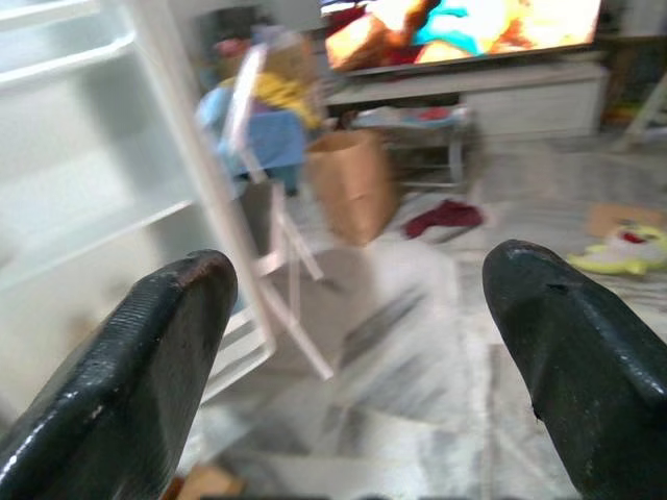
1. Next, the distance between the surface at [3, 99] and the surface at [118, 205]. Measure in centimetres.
A straight line from the surface at [3, 99] to the surface at [118, 205] would be 16.9 centimetres long.
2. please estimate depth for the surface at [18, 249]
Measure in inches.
The distance between the lens and the surface at [18, 249] is 20.3 inches.
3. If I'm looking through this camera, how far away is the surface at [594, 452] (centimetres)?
The surface at [594, 452] has a depth from the camera of 6.7 centimetres.
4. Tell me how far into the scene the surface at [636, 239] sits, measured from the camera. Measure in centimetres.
The distance between the lens and the surface at [636, 239] is 113.7 centimetres.
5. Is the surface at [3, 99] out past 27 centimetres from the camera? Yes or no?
yes
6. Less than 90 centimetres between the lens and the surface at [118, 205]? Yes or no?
yes
